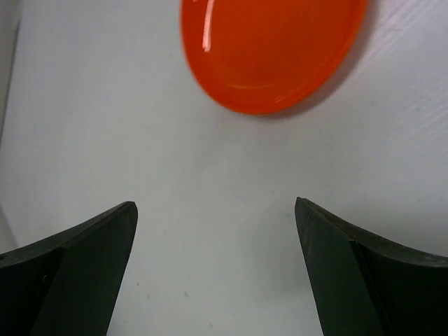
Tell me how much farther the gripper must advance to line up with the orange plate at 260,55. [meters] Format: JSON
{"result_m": 0.123}

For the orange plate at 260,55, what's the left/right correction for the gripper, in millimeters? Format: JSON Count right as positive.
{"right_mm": 33}

